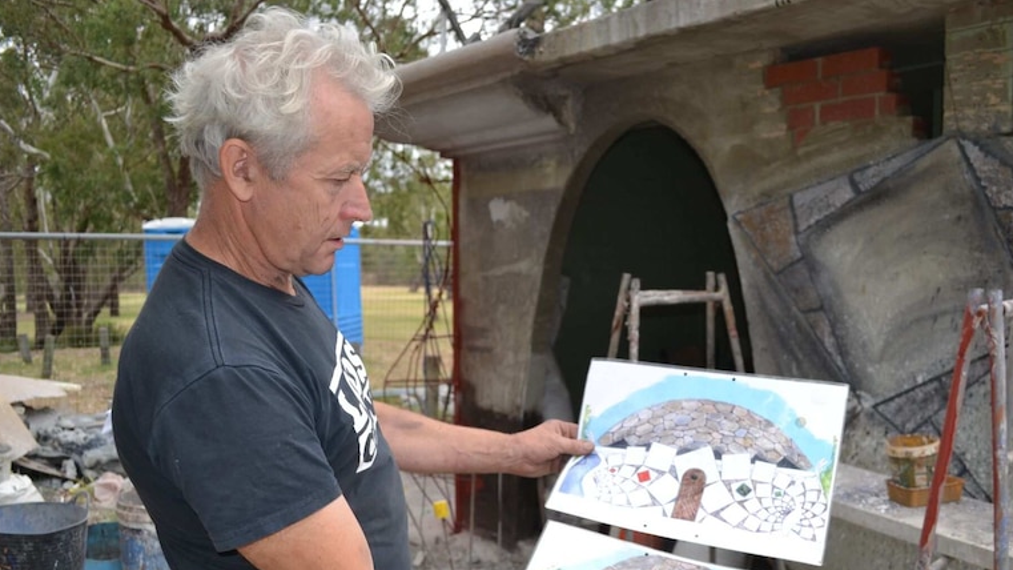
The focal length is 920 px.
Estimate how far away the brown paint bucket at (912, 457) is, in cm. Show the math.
Edges: (912, 433), (912, 488)
Physical span ≈ 16.6 cm
Span in pixels = 488 - 433 = 55 px
Distance from the camera = focal length · physical span / span in pixels = 920 · 16.6 / 55 = 277.7 cm
